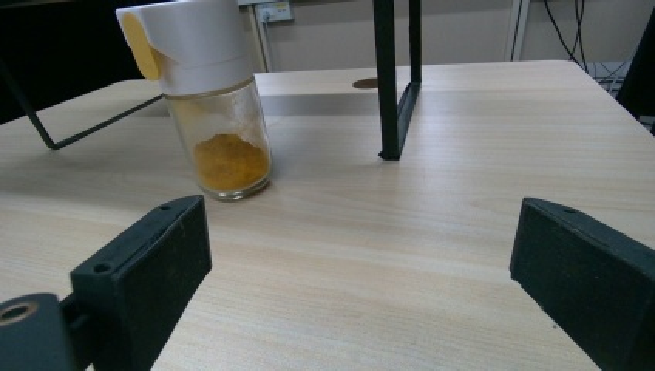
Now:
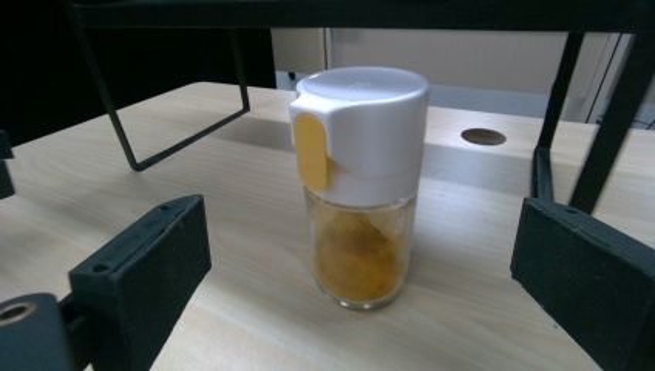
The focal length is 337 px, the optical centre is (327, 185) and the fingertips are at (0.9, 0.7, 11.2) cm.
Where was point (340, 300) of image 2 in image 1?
[217, 193]
